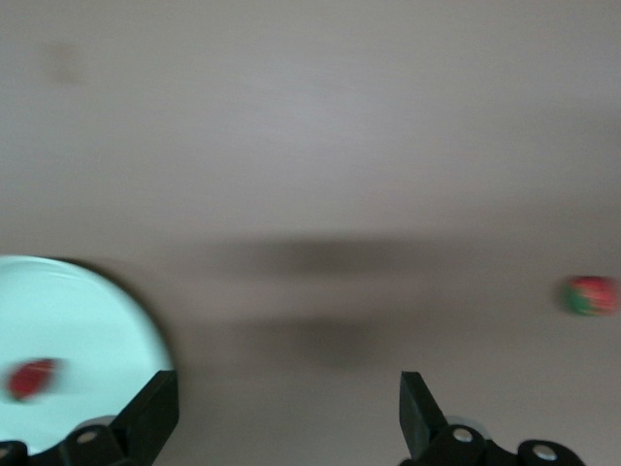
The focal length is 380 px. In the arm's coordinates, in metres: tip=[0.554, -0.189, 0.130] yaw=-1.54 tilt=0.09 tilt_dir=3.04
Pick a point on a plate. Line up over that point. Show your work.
Plate: at (69, 320)
Spot straight below the gripper: (302, 285)
Offset right in the picture ~ -0.190 m
Offset up in the picture ~ -0.025 m
Picture right, in the arm's axes = (cos(yaw), sin(yaw)) = (cos(-1.54), sin(-1.54)) = (0.031, -1.000)
Picture up, in the arm's axes = (-sin(yaw), cos(yaw)) = (1.000, 0.031)
Move = offset right * picture right + offset up * picture up = -0.190 * (0.031, -1.000) + (-0.025) * (1.000, 0.031) = (-0.031, 0.189) m
Goal = tip + move = (0.554, -0.189) + (-0.031, 0.189) = (0.523, 0.000) m
Distance to move = sqrt((-0.031)**2 + 0.189**2) = 0.192 m
Lined up already (within 0.02 m)? 0.192 >= 0.02, so no
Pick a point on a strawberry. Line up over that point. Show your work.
Strawberry: at (590, 294)
Spot straight below the gripper: (302, 285)
Offset right in the picture ~ 0.230 m
Offset up in the picture ~ -0.011 m
Picture right, in the arm's axes = (cos(yaw), sin(yaw)) = (cos(-1.54), sin(-1.54)) = (0.031, -1.000)
Picture up, in the arm's axes = (-sin(yaw), cos(yaw)) = (1.000, 0.031)
Move = offset right * picture right + offset up * picture up = 0.230 * (0.031, -1.000) + (-0.011) * (1.000, 0.031) = (-0.004, -0.230) m
Goal = tip + move = (0.554, -0.189) + (-0.004, -0.230) = (0.550, -0.419) m
Distance to move = sqrt((-0.004)**2 + (-0.230)**2) = 0.230 m
Lined up already (within 0.02 m)? 0.230 >= 0.02, so no
